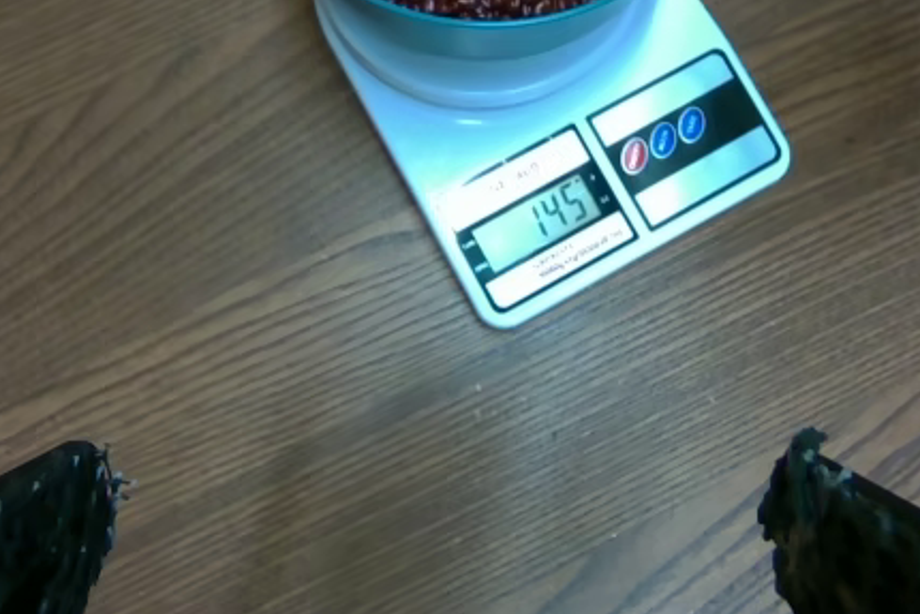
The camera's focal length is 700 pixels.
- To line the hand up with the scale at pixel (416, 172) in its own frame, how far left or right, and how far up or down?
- Left: 1.4 cm, down: 3.3 cm.
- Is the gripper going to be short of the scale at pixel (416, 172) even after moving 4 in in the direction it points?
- Yes.
